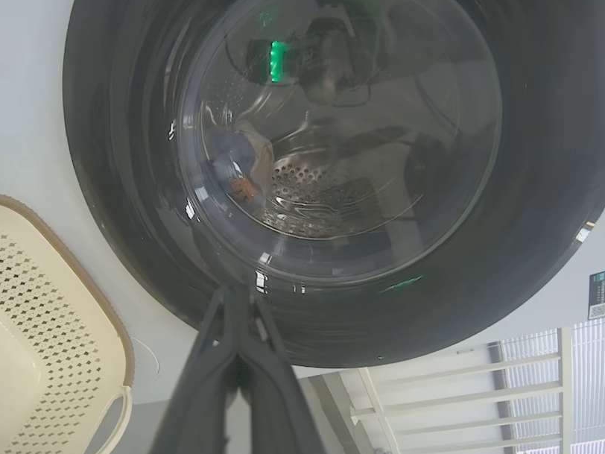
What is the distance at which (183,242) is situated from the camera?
0.378 m

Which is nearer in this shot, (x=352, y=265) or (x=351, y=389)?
(x=352, y=265)

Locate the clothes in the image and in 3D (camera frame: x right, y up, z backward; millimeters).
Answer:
(236, 167), at (-70, 63, -389)

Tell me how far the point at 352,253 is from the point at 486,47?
0.216 meters

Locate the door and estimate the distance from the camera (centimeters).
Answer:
[554, 193], 34.1 centimeters

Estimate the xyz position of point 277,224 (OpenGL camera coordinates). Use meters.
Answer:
(-0.028, 0.002, -0.415)

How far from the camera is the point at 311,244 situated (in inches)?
16.50

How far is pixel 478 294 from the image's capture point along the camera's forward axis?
0.383 metres

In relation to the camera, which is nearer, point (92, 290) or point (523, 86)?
point (523, 86)

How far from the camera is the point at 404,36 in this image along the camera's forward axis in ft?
1.075

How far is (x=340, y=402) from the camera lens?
5.568ft

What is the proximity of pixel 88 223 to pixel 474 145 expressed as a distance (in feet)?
1.360

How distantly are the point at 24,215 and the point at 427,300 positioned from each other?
450 mm

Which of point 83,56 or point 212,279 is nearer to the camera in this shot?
point 83,56

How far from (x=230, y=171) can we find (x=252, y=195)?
0.037m

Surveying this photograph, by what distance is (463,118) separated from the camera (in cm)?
34.6

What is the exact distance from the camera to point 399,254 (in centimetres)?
39.9

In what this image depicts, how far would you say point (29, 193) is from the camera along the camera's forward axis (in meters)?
0.386

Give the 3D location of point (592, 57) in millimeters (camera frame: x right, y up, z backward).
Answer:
(210, 123, -293)
